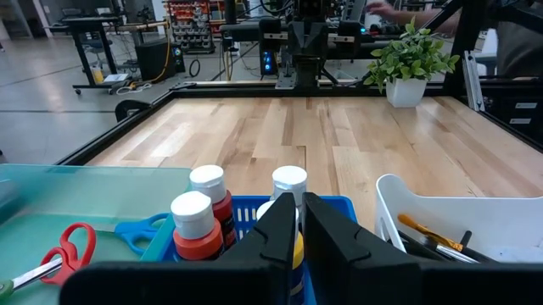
Euclidean distance the white tray at pixel 502,220 to the bottle at pixel 197,232 (centimetres) = 27
the white tray camera depth (centimetres) = 25
